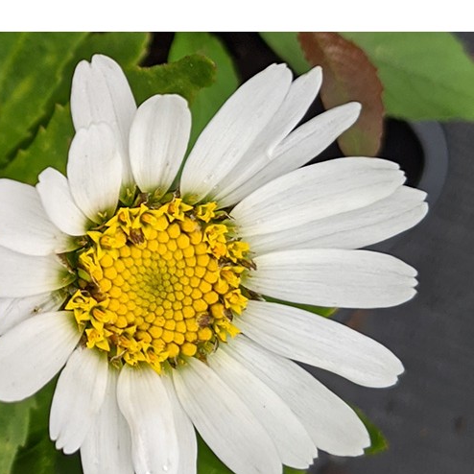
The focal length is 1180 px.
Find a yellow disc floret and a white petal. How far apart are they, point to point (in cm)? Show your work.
Yellow disc floret: pixel (159, 283), depth ≈ 17.2 cm
White petal: pixel (350, 225), depth ≈ 17.2 cm
Difference across the image ≈ 2.9 cm
Depth difference = 17.2 − 17.2 = 0.0 cm
Total distance = √(difference across the image² + depth difference²) = √(2.9² + 0.0²) = 2.9 cm
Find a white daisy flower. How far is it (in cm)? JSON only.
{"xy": [193, 281], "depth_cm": 17.5}
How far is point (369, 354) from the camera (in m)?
0.175
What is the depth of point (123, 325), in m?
0.172
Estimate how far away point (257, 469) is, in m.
0.173
